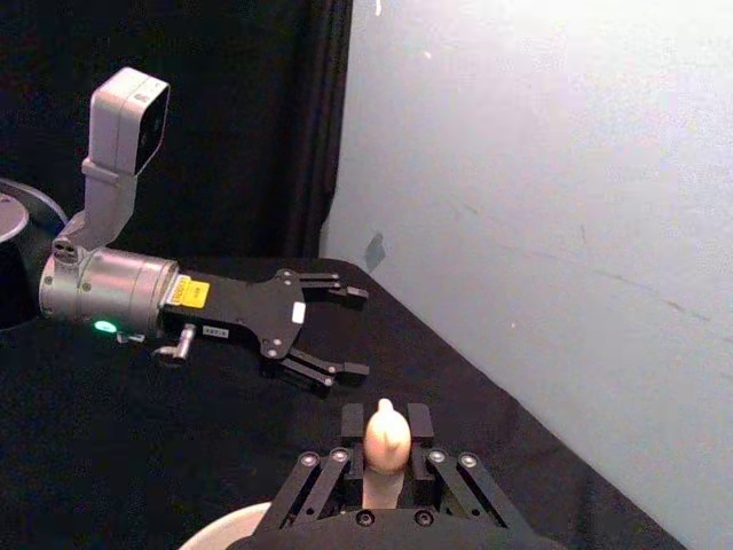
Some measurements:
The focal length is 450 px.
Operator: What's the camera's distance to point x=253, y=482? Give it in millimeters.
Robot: 345 mm
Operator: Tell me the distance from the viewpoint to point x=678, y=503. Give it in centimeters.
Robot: 37.1 cm
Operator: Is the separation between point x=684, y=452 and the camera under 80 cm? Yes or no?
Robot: Yes
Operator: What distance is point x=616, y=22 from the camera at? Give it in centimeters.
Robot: 40.8 cm
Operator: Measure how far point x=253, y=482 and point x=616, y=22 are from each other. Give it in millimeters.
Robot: 506 mm
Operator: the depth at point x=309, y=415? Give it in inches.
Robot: 17.0 in
